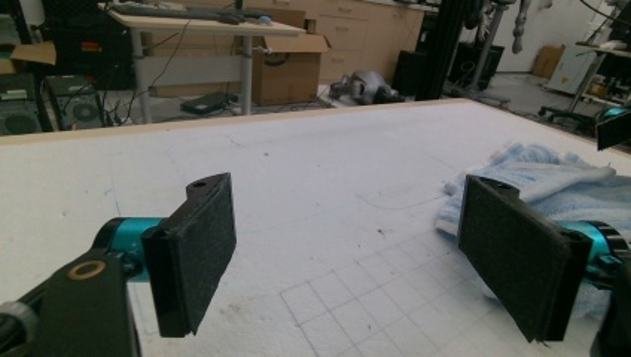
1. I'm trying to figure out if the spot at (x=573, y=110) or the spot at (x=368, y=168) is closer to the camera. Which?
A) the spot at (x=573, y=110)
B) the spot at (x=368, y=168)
B
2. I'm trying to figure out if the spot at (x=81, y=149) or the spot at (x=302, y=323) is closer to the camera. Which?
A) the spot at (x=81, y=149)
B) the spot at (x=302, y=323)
B
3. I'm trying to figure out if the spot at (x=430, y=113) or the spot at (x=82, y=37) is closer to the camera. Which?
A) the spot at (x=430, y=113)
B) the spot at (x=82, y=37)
A
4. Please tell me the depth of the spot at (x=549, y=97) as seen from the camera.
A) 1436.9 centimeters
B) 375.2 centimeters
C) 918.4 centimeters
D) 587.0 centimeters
B
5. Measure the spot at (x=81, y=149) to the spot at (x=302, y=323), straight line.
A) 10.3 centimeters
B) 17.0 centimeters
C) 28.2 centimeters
C
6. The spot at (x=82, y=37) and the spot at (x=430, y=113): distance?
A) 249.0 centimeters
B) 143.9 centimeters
A
